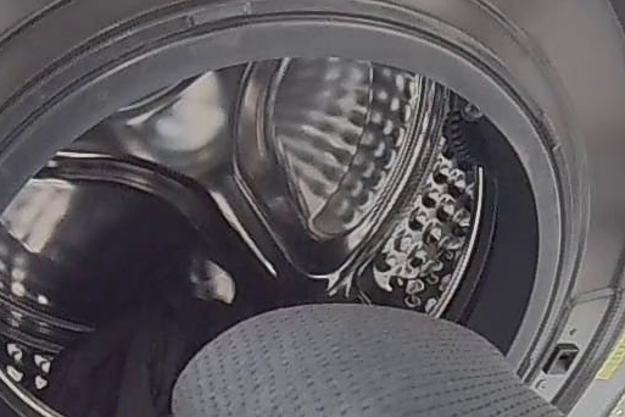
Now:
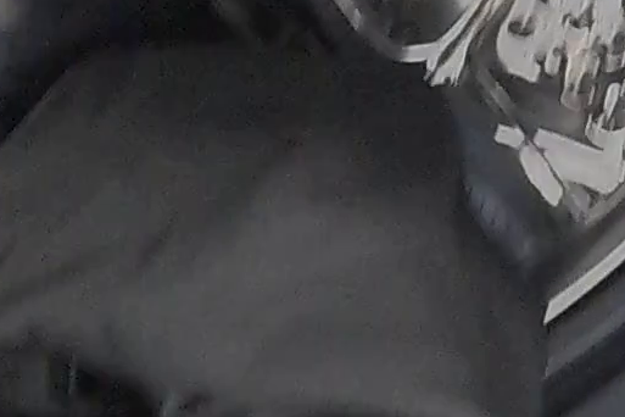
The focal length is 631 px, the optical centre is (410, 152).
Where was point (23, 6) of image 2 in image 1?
[102, 235]
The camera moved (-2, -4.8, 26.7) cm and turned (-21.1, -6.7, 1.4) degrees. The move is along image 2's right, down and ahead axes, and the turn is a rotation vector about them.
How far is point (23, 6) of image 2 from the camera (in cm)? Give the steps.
Match in image 1: (102, 235)
Lens distortion: too large to triangulate
Depth ~ 27.6 cm
